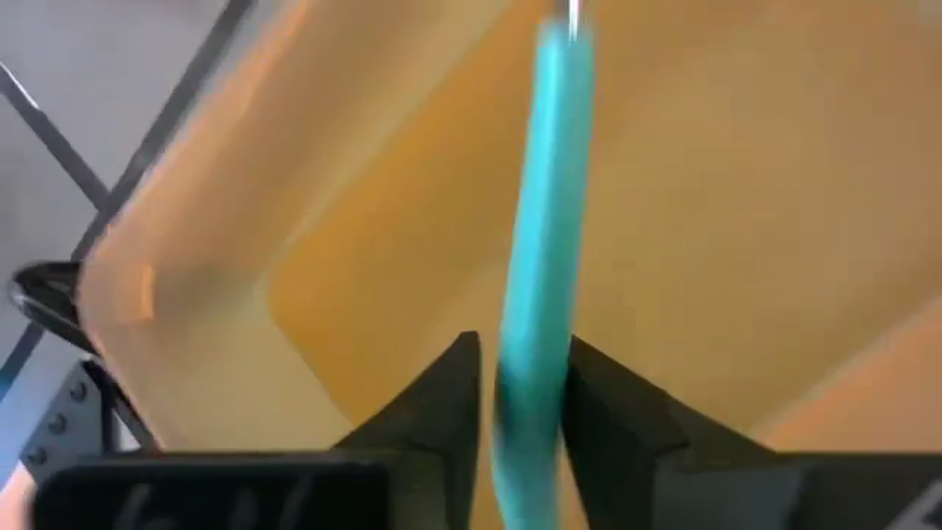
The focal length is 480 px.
**Robot, is the teal handle @ (529, 354) under 10 millimeters from your finger tips?
1: No
2: Yes**
1

**How far to go forward till I'm level with the orange tray @ (736, 221)?
1: 21 millimeters
2: 72 millimeters
3: 48 millimeters
4: 32 millimeters**
3

**Along the tool's up/down axis, how far is the mint-teal-handled spoon @ (540, 251) from the gripper's pointing line?
1: 29 millimeters up
2: 29 millimeters down**
1

